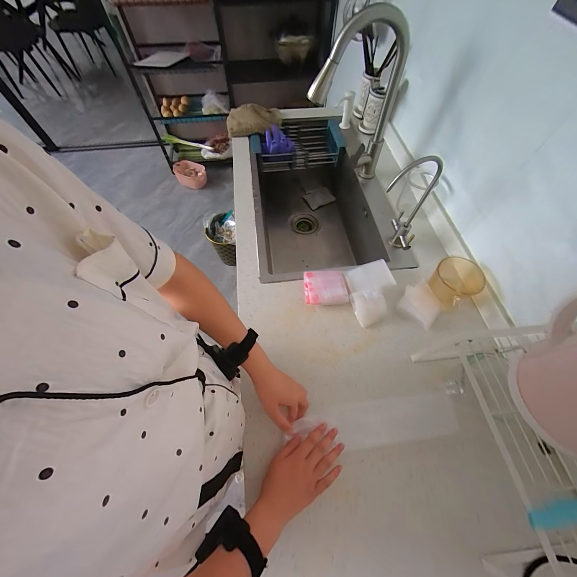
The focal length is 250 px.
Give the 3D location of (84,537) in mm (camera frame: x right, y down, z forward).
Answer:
(-116, 141, 140)

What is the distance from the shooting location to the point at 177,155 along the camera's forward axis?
2.006 metres

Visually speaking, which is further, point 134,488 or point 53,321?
point 134,488

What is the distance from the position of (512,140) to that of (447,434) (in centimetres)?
60.2

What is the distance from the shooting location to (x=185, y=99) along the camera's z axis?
1.715 metres

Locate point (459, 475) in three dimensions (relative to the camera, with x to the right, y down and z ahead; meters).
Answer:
(0.309, 0.336, 0.445)

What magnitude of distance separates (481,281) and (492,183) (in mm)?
222

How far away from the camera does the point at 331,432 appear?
45.8cm

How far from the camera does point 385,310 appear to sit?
1.917 feet

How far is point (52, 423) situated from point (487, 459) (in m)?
0.643

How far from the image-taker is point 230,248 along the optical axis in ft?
4.487

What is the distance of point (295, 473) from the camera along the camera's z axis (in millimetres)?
409

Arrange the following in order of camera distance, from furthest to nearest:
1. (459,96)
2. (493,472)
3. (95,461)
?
(459,96)
(493,472)
(95,461)

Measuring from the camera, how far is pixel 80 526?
13.8cm

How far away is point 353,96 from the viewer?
893mm

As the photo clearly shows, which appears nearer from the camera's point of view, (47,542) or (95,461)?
(47,542)

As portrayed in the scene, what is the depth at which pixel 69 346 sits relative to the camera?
15.3 centimetres

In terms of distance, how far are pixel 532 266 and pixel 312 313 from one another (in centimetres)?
47.0

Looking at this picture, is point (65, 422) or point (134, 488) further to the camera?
point (134, 488)

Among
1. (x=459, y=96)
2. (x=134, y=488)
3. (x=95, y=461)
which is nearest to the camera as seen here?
(x=95, y=461)

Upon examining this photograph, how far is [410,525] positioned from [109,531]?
1.545ft

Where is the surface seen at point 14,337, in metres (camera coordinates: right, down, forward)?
(-0.149, 0.026, 0.134)

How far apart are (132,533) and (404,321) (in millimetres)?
561
